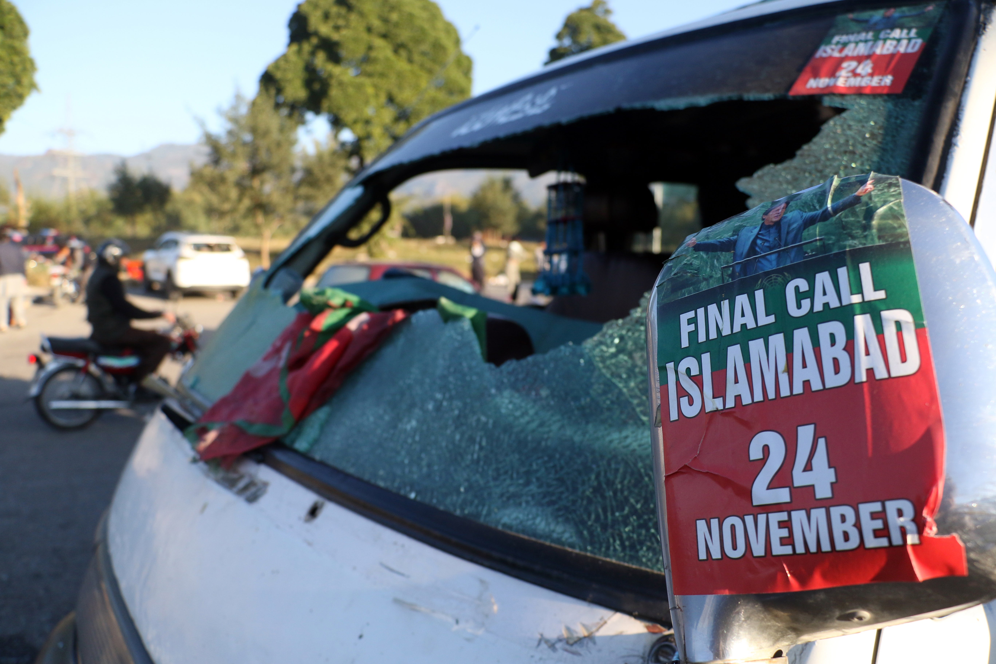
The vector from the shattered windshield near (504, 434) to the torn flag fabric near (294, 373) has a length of 2.2 feet.
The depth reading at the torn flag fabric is 8.1 feet.
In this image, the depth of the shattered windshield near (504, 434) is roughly 6.9 feet.
